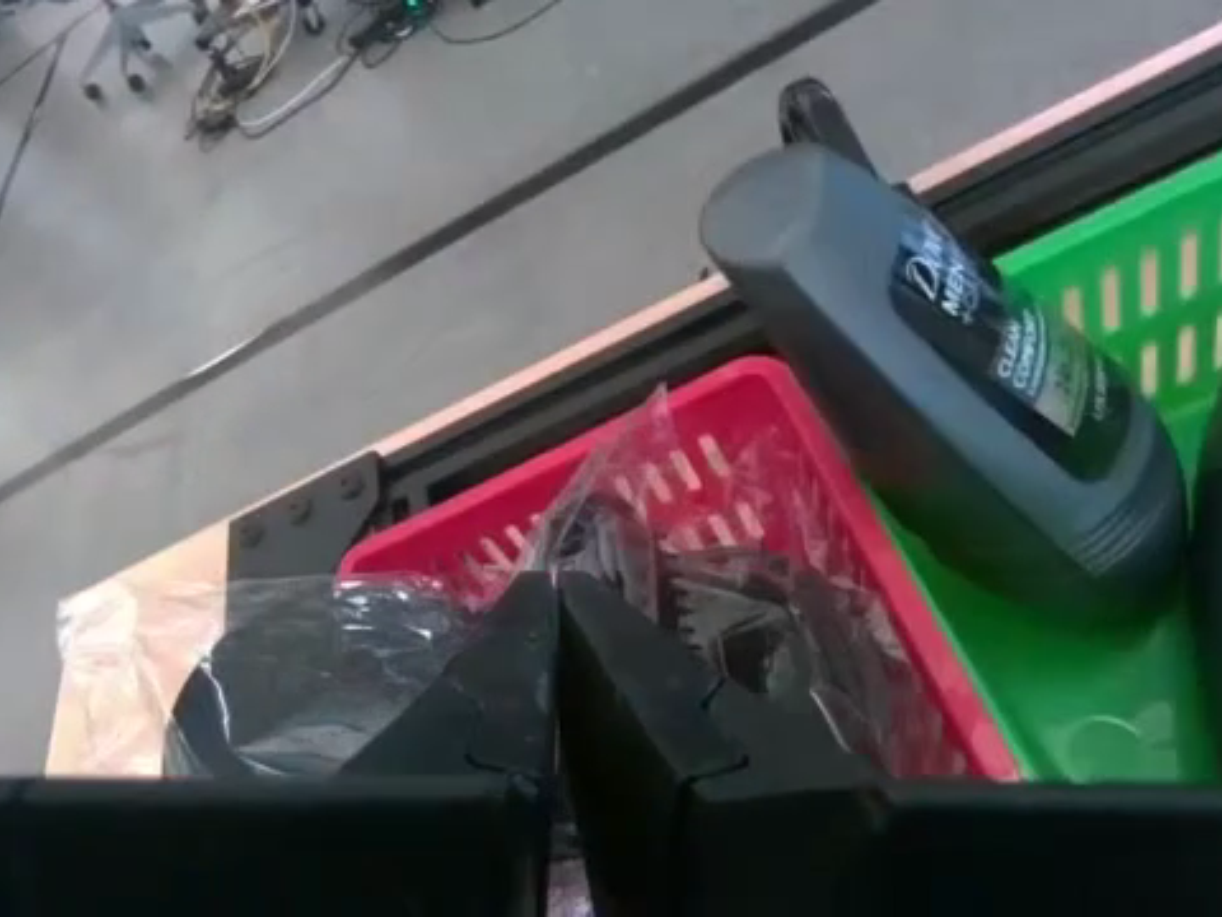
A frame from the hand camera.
Prompt: Which is at a greater distance from the camera, the red basket at (742, 411) or the small dark bottle at (1001, 434)? Reply in plain English.
Response: Of the red basket at (742, 411) and the small dark bottle at (1001, 434), the one farther from the camera is the red basket.

Prompt: In this image, is the small dark bottle at (1001, 434) narrower than 6.6 cm?
Response: yes

